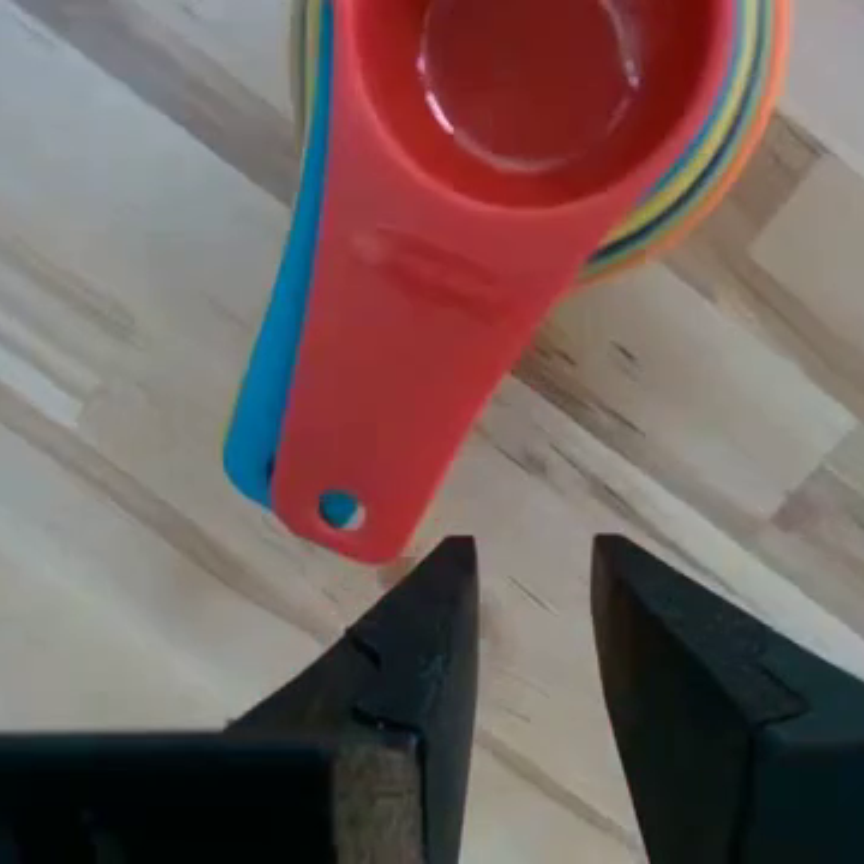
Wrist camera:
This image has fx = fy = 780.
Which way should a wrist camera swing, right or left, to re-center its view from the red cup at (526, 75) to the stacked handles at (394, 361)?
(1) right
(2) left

(2) left

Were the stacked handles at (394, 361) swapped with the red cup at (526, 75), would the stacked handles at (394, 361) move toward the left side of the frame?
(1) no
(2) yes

(1) no

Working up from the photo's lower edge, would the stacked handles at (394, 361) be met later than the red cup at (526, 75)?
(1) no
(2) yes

(1) no

